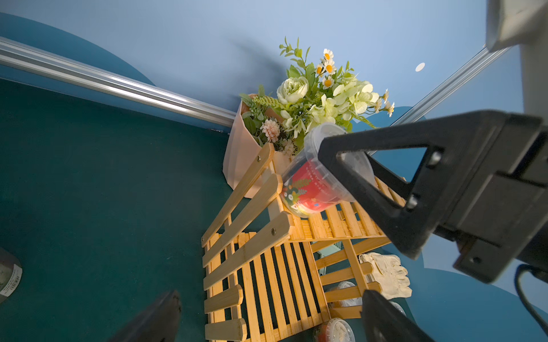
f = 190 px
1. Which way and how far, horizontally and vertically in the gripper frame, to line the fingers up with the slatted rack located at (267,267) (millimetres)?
left: 6 millimeters, down: 257 millimeters
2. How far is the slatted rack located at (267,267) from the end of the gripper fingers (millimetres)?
354 millimeters
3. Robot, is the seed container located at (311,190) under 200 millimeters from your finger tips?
yes
